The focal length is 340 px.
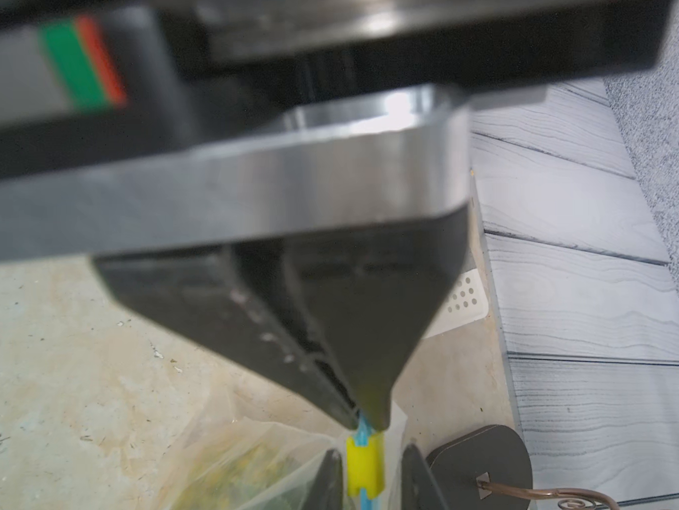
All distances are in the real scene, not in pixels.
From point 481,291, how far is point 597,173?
27.1cm

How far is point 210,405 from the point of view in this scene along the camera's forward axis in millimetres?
346

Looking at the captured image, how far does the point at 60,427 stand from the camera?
29.8cm

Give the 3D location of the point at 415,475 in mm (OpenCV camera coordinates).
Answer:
(18, 49, 77)

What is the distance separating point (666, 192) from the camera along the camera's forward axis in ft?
1.392

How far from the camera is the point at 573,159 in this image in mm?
511

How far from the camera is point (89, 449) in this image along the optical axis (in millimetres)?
301

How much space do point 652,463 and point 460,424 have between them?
0.242 metres

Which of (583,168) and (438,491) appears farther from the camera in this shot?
(583,168)

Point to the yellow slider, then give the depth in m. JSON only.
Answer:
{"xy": [364, 468], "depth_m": 0.085}

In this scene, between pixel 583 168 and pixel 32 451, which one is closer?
pixel 32 451

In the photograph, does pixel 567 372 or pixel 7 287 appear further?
pixel 567 372

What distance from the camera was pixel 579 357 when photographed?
1.501ft

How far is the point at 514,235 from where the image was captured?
548 mm

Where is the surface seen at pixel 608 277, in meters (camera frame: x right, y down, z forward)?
(0.396, 0.031, 0.451)

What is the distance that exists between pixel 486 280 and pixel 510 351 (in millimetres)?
115

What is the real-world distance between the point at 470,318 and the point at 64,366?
0.432 m

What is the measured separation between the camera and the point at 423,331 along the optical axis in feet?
0.163
